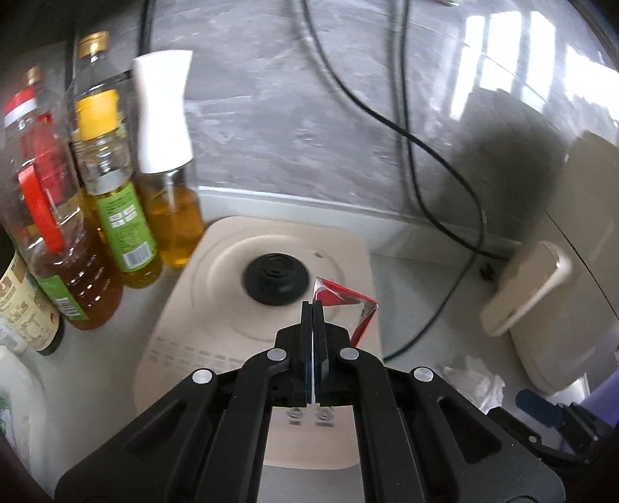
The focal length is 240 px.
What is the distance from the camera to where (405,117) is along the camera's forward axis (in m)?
0.185

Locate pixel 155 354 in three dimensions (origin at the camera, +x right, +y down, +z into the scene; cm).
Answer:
(-10.8, 7.4, 13.0)

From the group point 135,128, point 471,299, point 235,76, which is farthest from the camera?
point 471,299

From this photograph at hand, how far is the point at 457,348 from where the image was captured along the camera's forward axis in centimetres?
18.7

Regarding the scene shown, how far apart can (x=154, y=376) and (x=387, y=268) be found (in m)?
0.252

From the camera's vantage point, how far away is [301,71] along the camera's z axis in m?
0.168

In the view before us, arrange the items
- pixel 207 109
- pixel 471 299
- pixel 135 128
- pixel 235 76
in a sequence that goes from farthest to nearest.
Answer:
pixel 471 299
pixel 207 109
pixel 235 76
pixel 135 128

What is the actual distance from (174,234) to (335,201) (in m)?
0.171

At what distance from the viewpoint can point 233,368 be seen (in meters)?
0.136

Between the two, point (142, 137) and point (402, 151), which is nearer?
point (142, 137)

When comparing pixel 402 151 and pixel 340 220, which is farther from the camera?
pixel 340 220

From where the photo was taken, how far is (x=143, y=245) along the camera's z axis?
0.597 feet

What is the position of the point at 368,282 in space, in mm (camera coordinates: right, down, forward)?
(54, 30, 209)

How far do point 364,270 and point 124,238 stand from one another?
222 millimetres

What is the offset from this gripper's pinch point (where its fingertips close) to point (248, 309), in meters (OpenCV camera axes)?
(-0.046, 0.011, 0.043)

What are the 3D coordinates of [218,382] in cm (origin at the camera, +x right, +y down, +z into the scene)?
(-3.0, 4.5, 6.6)

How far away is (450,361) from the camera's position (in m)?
0.177

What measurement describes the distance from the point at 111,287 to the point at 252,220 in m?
0.168

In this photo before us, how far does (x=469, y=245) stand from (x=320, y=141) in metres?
0.219

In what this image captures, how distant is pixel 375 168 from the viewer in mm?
226

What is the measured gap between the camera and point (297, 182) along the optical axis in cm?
24.4

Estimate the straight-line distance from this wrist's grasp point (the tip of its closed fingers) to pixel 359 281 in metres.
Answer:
0.090

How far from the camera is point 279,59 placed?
162 mm

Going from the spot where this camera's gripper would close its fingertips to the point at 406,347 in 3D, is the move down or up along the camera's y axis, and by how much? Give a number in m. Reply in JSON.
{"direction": "down", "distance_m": 0.048}

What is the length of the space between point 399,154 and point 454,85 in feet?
0.319

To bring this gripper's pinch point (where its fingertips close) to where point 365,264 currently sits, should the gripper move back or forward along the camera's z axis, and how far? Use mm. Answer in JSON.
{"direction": "forward", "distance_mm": 95}

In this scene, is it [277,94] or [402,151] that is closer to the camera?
[277,94]
